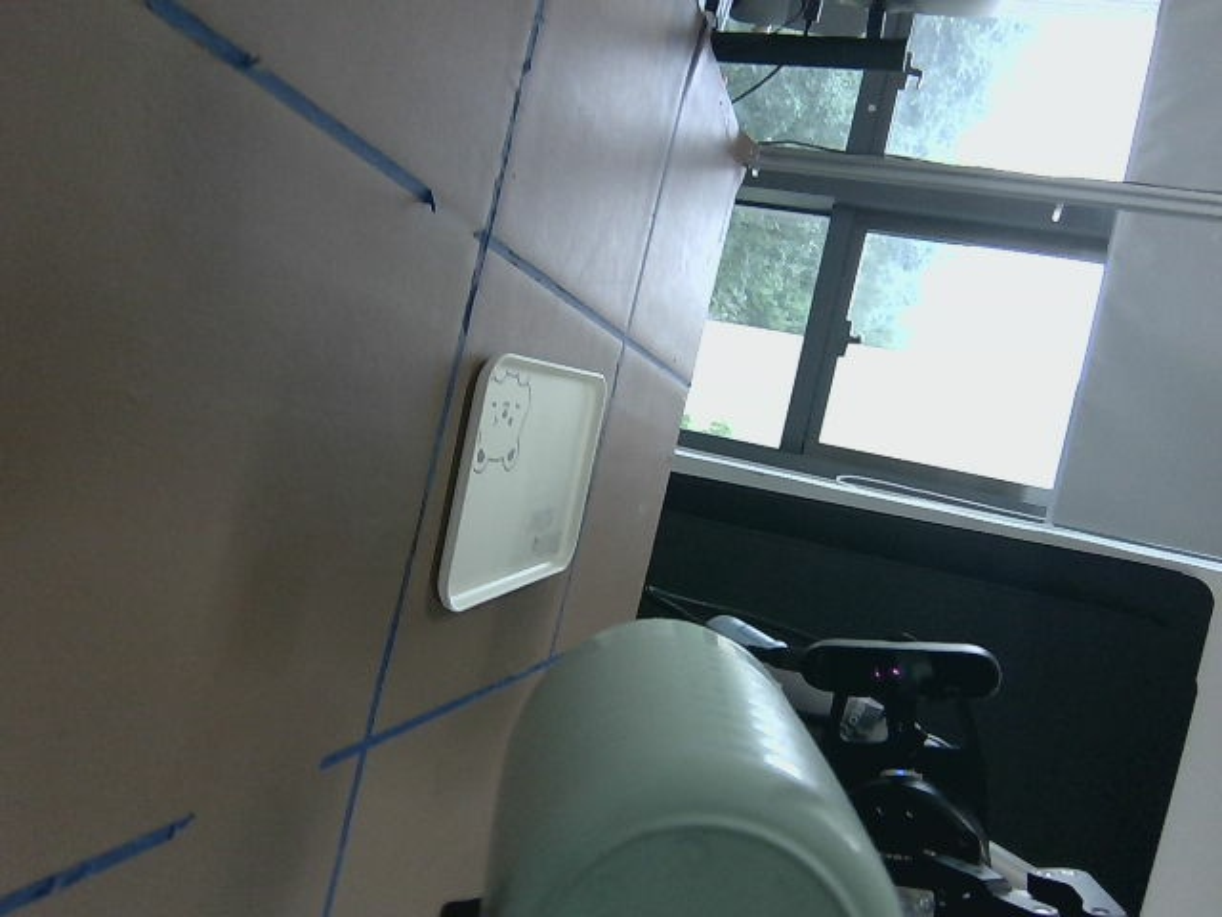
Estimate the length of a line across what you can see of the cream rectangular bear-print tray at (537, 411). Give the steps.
Actual span ≈ 22.1 cm
Opposite edges: (500, 594), (546, 363)
Span in pixels = √((546 − 500)² + (594 − 363)²) = 236 px
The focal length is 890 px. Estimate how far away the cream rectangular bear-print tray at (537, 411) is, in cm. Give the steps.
Depth = focal length × actual span ÷ span in pixels = 890 × 22.1 ÷ 236 = 83.3 cm
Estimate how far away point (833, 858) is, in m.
0.126
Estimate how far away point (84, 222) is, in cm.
35.3
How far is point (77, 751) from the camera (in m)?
0.408
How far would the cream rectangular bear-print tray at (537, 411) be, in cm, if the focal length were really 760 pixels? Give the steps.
Depth = focal length × actual span ÷ span in pixels = 760 × 22.1 ÷ 236 = 71.2 cm
